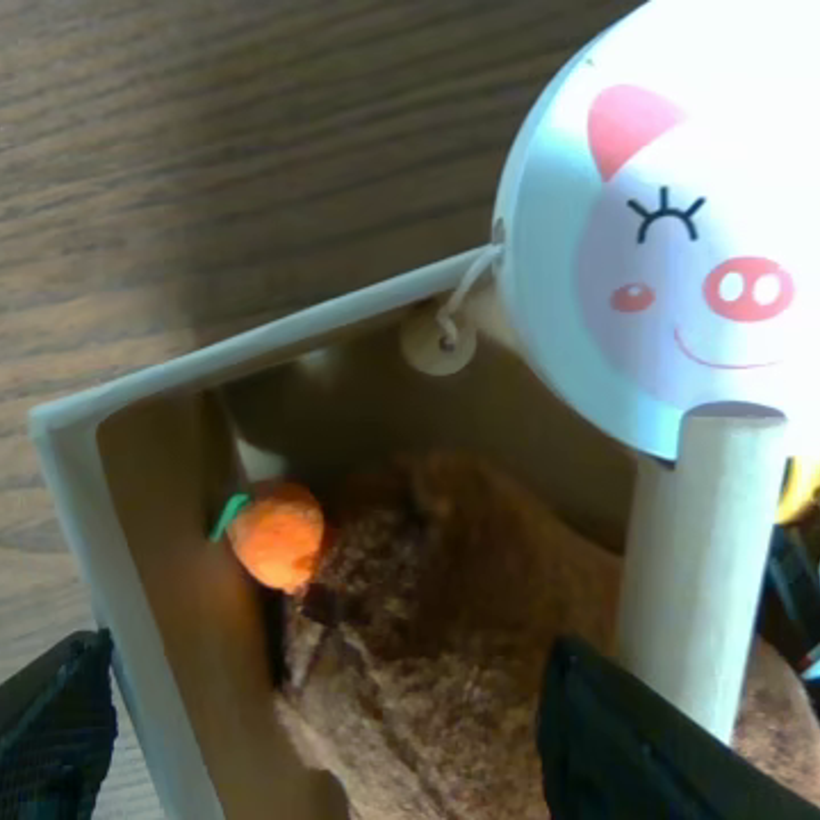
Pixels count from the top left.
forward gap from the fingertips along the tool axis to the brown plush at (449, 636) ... 23 mm
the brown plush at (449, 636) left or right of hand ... right
